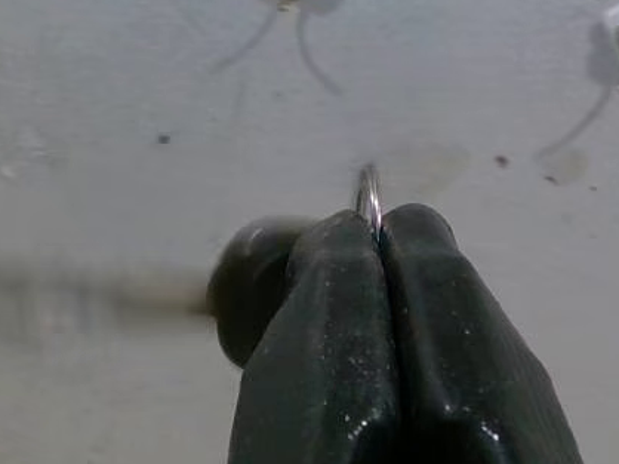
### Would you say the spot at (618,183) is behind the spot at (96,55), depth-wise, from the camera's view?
No.

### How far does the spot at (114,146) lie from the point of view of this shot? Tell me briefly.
Roughly 464 mm.

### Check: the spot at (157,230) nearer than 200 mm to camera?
No.

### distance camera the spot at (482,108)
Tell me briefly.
391 mm, roughly.

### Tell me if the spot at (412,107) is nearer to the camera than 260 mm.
No.

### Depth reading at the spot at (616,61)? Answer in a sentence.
It's roughly 364 mm from the lens.

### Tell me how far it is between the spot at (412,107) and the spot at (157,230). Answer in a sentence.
They're about 219 mm apart.

